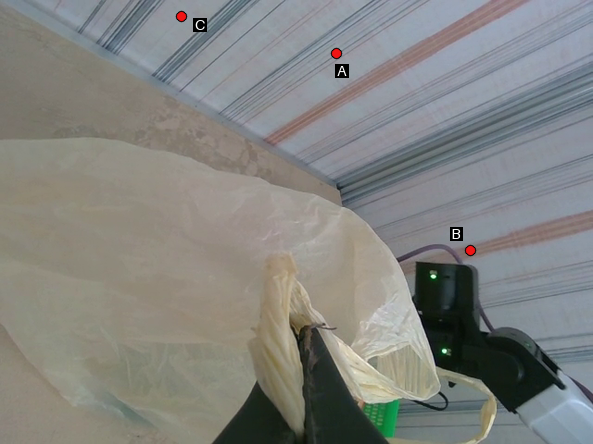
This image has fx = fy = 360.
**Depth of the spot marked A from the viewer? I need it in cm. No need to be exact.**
58 centimeters

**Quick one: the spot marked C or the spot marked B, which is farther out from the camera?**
the spot marked B

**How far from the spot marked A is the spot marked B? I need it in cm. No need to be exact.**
50 centimeters

